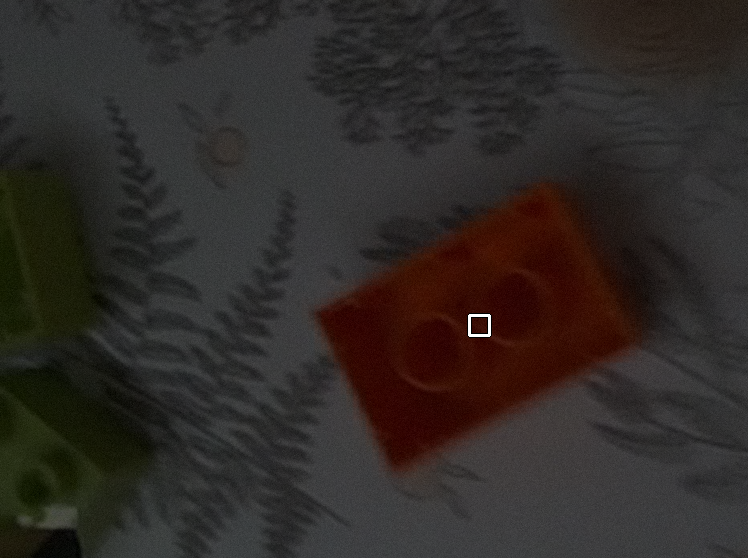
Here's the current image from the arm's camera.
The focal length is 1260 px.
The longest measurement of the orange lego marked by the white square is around 4.8 cm.
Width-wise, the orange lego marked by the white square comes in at 3.1 cm.
